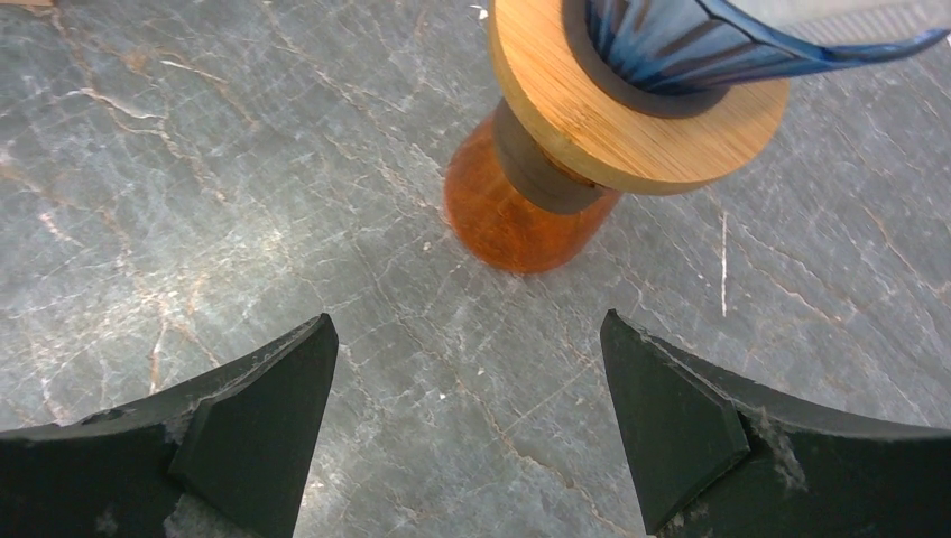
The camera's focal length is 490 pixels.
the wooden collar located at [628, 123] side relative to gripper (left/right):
right
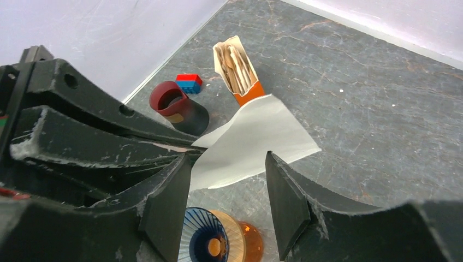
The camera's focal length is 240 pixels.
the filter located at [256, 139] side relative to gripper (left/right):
right
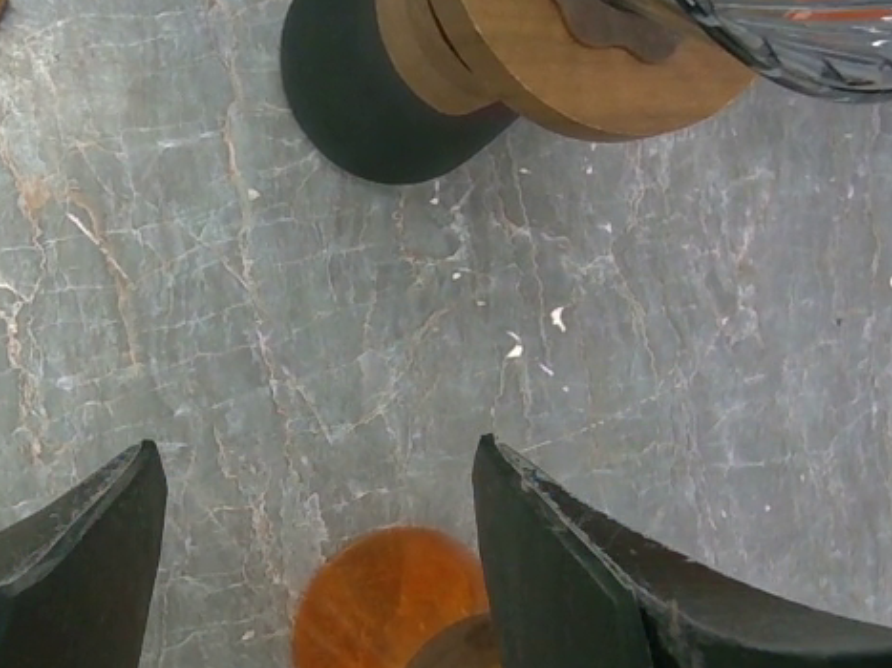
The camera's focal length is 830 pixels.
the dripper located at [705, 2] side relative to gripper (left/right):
right
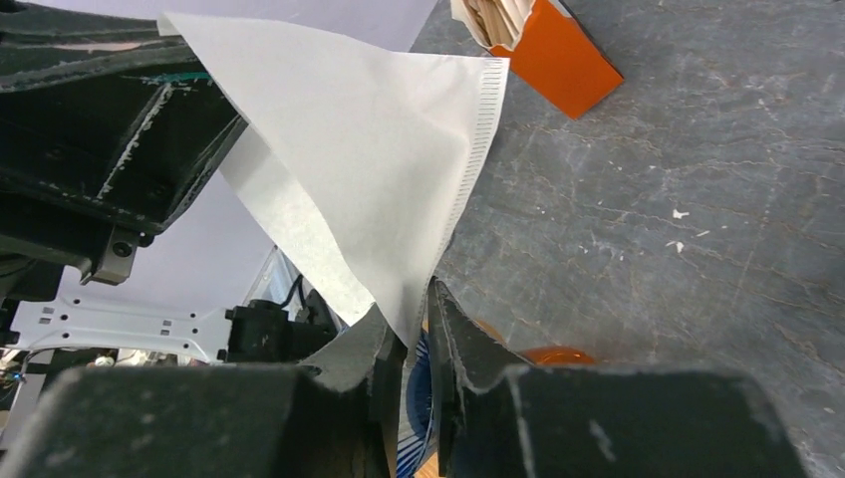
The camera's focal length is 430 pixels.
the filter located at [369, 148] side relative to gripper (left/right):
left
